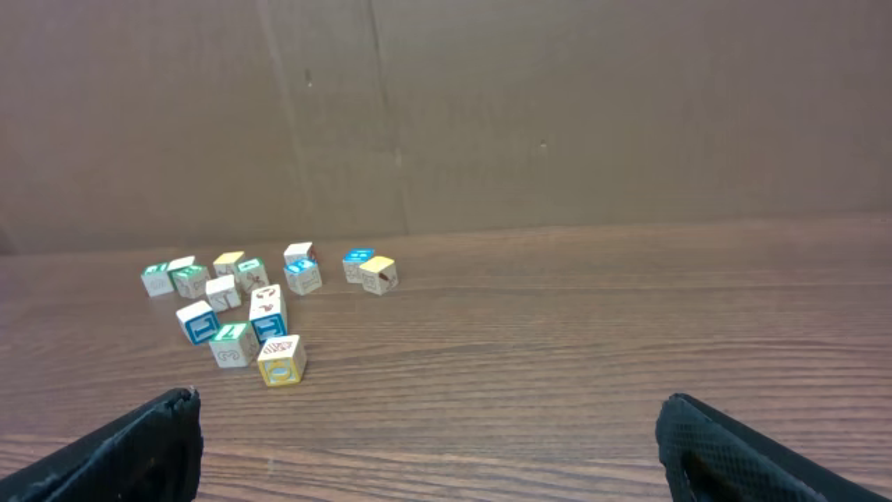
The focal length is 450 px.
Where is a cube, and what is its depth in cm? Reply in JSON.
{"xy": [233, 343], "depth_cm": 41.0}
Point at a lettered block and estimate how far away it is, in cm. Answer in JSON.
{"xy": [301, 272], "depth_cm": 52.2}
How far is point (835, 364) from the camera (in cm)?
33.1
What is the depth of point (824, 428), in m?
0.284
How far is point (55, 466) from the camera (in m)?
0.062
